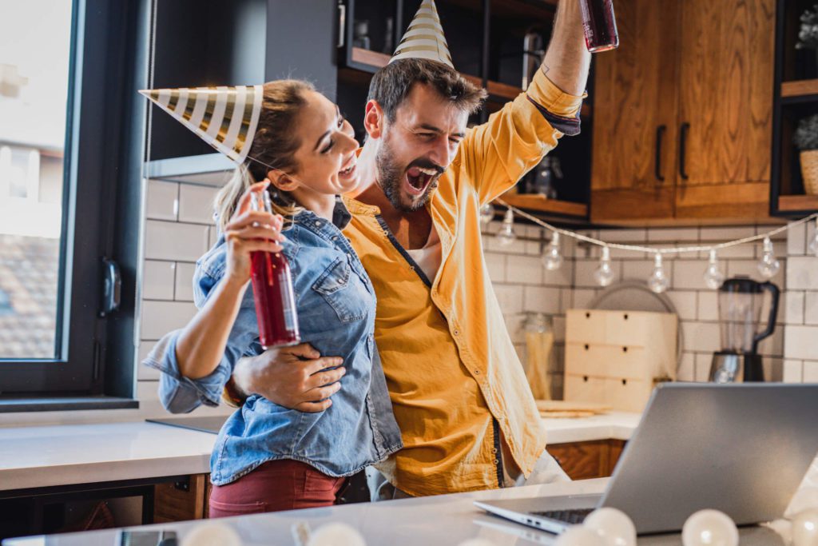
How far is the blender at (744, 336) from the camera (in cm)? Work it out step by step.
Endpoints: (749, 277), (738, 382)
Real span ≈ 36.2 cm
Span in pixels = √((749 − 738)² + (382 − 277)²) = 106 px
Focal length ≈ 930 px
Distance = focal length × real span / span in pixels = 930 × 36.2 / 106 = 317.6 cm
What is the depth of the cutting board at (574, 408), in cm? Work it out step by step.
Endpoints: (537, 409), (612, 409)
Real span ≈ 24.7 cm
Span in pixels = 612 − 537 = 75 px
Distance = focal length × real span / span in pixels = 930 × 24.7 / 75 = 306.3 cm
